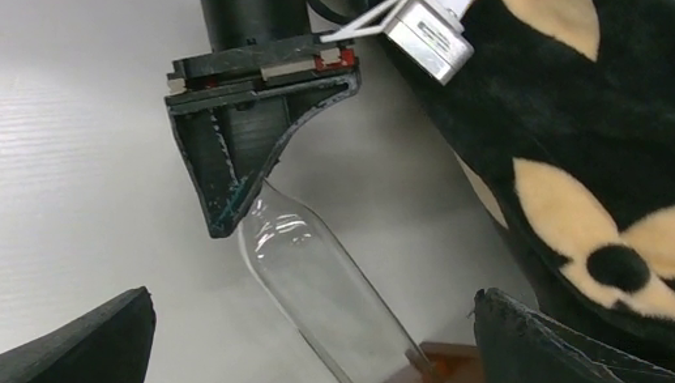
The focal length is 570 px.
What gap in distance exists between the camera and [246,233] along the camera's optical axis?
32.8cm

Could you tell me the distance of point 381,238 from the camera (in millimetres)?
487

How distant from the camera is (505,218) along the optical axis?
36.1 centimetres

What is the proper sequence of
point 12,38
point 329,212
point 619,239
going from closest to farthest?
point 619,239, point 12,38, point 329,212

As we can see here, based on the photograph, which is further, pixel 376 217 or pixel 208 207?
pixel 376 217

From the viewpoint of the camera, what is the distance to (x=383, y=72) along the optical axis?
1.706 feet

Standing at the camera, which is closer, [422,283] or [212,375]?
[212,375]

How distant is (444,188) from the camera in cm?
52.7

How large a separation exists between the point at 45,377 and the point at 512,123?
31.5 centimetres

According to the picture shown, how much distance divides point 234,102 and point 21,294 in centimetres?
20.3

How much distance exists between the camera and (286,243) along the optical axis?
0.328 m

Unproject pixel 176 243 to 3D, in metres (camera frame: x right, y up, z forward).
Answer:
(-0.118, -0.039, 0.409)

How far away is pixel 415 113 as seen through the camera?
0.528 metres

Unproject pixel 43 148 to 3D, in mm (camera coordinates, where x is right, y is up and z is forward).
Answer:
(-201, 29, 382)

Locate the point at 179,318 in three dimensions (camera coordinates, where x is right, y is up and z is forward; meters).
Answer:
(-0.115, -0.092, 0.399)

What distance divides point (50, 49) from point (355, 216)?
262mm

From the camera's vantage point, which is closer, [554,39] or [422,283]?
[554,39]

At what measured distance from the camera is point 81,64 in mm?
404

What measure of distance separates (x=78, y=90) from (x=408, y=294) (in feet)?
1.003

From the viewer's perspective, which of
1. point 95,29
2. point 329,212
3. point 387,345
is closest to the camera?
point 387,345

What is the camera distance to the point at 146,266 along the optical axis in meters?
0.397

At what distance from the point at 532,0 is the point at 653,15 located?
67 mm

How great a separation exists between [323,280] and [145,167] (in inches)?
6.63
